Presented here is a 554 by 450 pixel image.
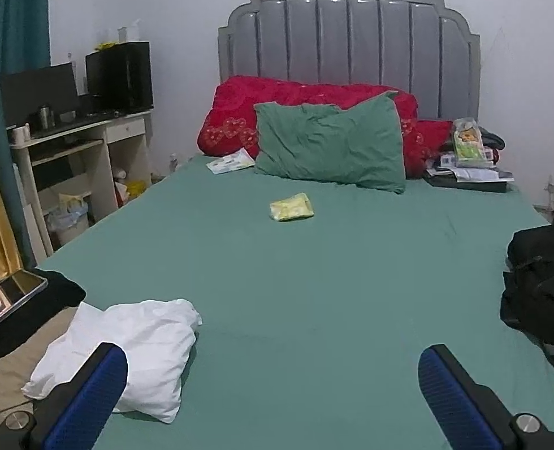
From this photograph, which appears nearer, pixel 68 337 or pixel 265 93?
pixel 68 337

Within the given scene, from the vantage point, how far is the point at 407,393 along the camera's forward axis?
1.402ft

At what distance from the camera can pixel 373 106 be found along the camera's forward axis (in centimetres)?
121.6

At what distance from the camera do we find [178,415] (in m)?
0.41

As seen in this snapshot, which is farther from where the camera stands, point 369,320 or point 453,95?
point 453,95

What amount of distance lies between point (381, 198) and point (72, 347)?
39.28 inches

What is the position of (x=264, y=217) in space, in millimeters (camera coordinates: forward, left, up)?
(1017, 37, 22)

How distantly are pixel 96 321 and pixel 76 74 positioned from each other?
223.9 cm

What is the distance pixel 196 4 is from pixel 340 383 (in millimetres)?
2181

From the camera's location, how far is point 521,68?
152.2 cm

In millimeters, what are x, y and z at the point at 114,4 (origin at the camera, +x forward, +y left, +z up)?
(1920, 1136, 1591)

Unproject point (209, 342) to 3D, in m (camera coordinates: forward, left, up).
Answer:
(0.544, 0.111, -0.193)

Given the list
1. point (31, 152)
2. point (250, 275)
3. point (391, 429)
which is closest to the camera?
point (391, 429)

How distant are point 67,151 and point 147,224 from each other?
1044mm

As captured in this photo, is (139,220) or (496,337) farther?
(139,220)

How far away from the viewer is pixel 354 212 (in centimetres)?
103.4

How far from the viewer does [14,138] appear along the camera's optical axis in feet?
4.63

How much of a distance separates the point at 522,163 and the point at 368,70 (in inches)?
43.55

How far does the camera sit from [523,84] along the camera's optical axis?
5.103ft

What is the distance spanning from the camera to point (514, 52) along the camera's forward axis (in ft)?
4.90

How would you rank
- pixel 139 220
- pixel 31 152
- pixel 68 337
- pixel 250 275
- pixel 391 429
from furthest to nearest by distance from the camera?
1. pixel 31 152
2. pixel 139 220
3. pixel 250 275
4. pixel 68 337
5. pixel 391 429

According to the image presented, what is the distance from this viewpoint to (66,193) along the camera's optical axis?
1830 mm

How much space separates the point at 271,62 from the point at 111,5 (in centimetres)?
131.6
